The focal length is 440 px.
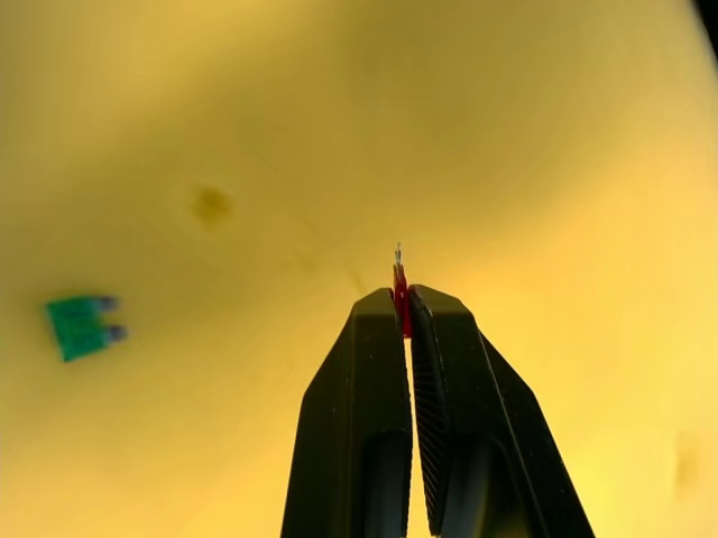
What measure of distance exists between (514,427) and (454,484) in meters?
0.012

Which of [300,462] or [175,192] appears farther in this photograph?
[175,192]

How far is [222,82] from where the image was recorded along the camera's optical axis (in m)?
0.127

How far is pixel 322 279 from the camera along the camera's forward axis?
0.143 m

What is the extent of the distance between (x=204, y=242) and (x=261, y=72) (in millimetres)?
53

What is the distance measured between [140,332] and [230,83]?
8.0cm

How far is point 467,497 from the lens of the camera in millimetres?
63

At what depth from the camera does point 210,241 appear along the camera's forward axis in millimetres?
136

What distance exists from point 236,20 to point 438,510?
0.131 m

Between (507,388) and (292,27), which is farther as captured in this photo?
(292,27)

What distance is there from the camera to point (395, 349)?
69mm

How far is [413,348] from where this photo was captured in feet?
0.289

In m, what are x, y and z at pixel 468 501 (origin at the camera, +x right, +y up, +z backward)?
(0.016, -0.034, -0.063)

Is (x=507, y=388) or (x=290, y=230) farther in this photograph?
(x=290, y=230)

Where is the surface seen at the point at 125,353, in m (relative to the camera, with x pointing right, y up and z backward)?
(-0.073, -0.027, -0.136)

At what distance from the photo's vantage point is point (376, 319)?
0.246ft

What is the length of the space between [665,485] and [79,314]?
25.3cm

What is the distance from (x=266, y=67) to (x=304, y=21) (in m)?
0.018

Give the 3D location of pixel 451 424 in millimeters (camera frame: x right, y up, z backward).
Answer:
(12, -21, -60)

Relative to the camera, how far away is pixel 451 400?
2.48 inches

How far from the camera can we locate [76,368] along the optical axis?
0.134m
